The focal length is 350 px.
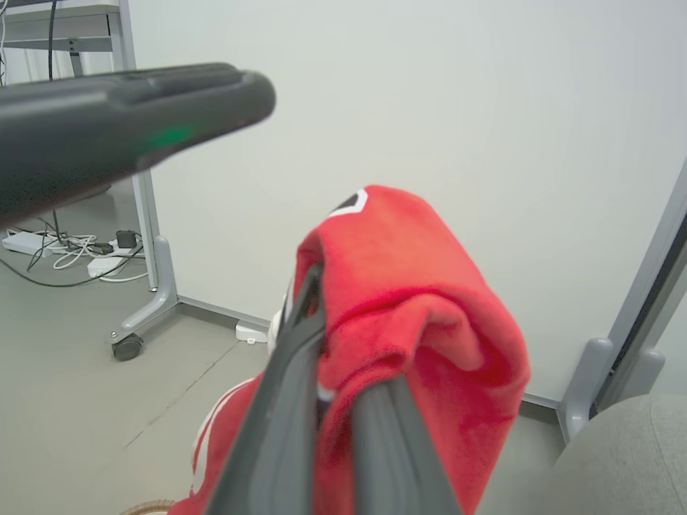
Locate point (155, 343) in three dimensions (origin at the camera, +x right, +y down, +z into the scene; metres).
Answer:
(-0.471, 0.216, 0.863)

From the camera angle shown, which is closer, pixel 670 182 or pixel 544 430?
pixel 670 182

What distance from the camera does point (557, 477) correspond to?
0.420 meters

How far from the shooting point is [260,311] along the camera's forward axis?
0.846 m

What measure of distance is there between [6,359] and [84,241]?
0.646m

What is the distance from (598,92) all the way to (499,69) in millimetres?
136

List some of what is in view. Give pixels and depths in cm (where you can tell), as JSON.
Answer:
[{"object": "seat", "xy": [668, 450], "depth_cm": 30.1}, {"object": "garment", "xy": [419, 308]}]

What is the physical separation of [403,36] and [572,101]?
0.259 m

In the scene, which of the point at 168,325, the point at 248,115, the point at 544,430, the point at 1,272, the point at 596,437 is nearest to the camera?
the point at 248,115

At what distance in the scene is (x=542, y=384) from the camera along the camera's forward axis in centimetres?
67.5

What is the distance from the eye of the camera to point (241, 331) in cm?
89.2

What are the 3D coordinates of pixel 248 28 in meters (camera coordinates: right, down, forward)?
(-0.165, -0.397, 0.594)

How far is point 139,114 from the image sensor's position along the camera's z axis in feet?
0.296

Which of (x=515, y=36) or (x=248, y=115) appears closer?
(x=248, y=115)

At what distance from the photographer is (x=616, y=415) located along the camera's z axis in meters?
0.379

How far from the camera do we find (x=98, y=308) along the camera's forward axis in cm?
97.2

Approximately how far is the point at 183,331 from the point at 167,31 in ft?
2.244

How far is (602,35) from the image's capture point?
0.445 m
